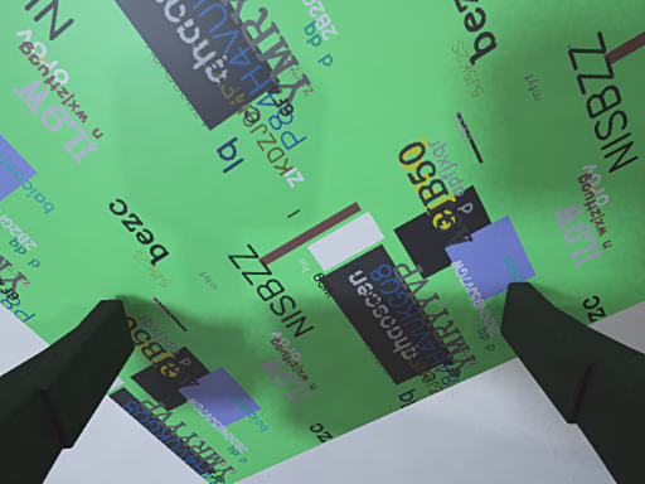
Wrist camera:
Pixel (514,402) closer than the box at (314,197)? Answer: no
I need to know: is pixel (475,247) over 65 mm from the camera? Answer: yes
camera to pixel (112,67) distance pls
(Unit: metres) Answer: Roughly 0.082 m.
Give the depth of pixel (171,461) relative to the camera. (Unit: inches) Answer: Roughly 8.1 in.
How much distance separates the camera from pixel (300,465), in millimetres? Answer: About 208 mm from the camera.
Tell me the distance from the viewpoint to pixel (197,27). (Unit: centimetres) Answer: 7.9 cm or so.
